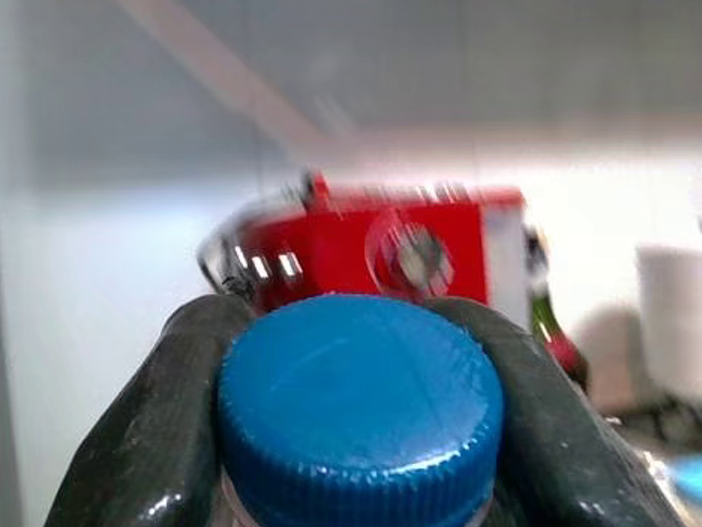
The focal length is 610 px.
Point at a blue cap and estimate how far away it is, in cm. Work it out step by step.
Pixel: (362, 404)
Opposite edges: (221, 432), (500, 432)
Apparent size = 500 − 221 = 279 px
Real size ≈ 2.9 cm
Depth = focal length × real size / apparent size = 610 × 2.9 / 279 = 6.3 cm
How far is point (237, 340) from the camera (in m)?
0.075
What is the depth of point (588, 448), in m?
0.060
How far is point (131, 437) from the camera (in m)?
0.061
